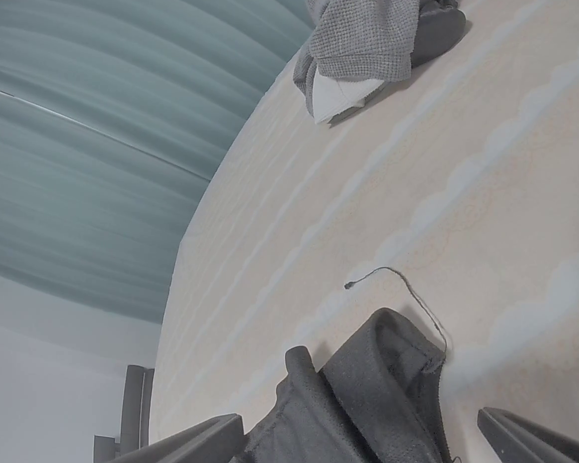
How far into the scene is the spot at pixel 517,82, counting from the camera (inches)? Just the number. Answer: 4.2
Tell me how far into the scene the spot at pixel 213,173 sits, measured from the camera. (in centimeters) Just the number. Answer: 161.8
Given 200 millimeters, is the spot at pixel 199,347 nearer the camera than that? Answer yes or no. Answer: No
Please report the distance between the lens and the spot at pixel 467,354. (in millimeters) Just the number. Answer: 79
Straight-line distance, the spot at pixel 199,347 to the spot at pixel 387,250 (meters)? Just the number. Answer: 0.399
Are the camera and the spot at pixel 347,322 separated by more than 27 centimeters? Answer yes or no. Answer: No
